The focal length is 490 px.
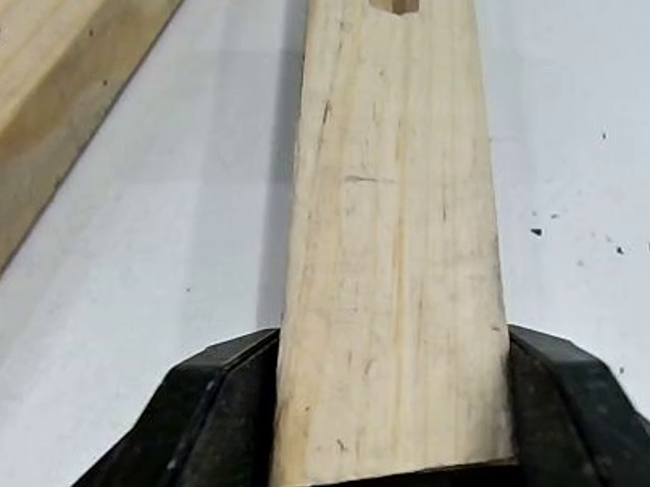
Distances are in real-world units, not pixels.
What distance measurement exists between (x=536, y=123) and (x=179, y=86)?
103 millimetres

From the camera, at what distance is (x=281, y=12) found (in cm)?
17.1

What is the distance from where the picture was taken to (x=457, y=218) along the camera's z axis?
0.096 m

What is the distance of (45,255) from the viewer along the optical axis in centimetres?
12.6

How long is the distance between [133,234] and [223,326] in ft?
0.111

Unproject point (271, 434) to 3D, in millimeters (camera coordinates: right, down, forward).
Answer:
(-9, 33, 82)

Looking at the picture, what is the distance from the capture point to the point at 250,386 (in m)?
0.076

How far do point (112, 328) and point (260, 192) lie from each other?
0.160ft

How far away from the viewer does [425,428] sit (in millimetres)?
75

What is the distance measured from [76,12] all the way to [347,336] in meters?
0.107

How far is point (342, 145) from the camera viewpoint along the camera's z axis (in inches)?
4.16

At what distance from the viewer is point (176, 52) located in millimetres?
162

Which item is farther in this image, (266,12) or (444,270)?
(266,12)

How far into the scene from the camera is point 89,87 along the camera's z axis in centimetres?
14.1

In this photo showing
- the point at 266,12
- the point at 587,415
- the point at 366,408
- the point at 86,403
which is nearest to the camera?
the point at 587,415

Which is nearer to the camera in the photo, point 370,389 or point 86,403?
point 370,389

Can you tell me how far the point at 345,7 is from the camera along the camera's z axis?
125 millimetres

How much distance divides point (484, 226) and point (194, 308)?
69 mm

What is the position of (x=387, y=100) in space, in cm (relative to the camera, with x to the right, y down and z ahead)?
(1.4, -3.1, 11.1)

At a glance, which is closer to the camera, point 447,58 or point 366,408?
point 366,408

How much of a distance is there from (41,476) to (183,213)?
6.6cm

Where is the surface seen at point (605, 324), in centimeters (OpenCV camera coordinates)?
(6.8, 1.9, 11.0)

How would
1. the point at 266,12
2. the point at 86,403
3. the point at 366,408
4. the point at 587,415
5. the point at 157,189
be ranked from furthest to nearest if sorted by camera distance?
the point at 266,12 > the point at 157,189 > the point at 86,403 > the point at 366,408 > the point at 587,415
